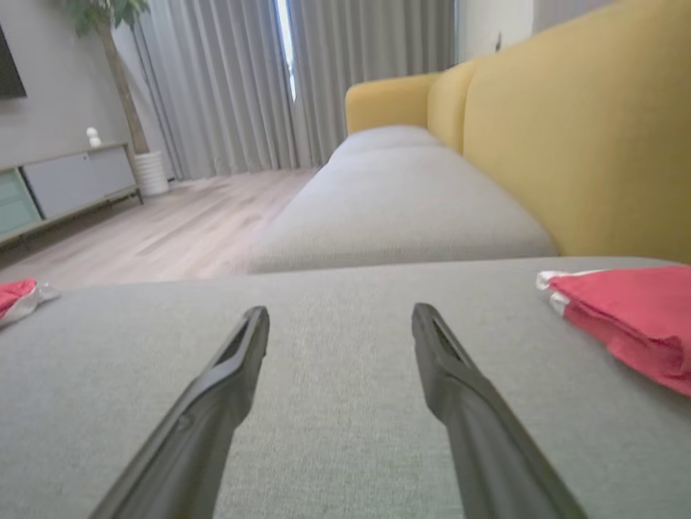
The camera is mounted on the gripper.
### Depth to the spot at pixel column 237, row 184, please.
3.28 m

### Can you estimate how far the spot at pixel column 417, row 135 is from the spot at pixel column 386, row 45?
1.80 m

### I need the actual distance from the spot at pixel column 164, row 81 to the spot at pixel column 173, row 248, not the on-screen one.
2.59 m

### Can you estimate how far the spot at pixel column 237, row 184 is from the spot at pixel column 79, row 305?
3.02 m

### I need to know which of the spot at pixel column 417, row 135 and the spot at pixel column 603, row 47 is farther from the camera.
The spot at pixel column 417, row 135

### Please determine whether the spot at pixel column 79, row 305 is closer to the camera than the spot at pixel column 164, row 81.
Yes

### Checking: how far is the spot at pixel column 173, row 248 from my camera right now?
1.80 m

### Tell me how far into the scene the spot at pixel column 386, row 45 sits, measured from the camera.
3.27 m

